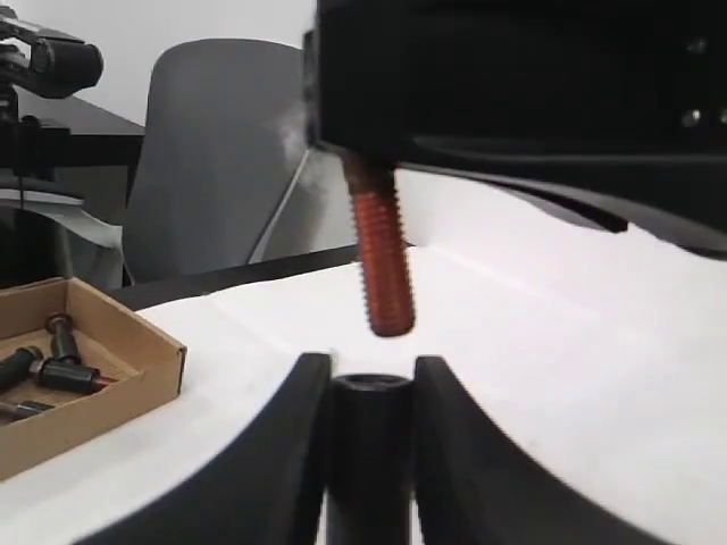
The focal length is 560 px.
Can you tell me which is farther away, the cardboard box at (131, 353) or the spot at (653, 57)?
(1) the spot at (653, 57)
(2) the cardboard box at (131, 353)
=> 2
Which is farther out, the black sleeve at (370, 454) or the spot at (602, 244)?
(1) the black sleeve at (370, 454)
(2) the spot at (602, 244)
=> 2
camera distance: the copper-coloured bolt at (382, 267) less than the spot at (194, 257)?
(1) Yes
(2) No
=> 1
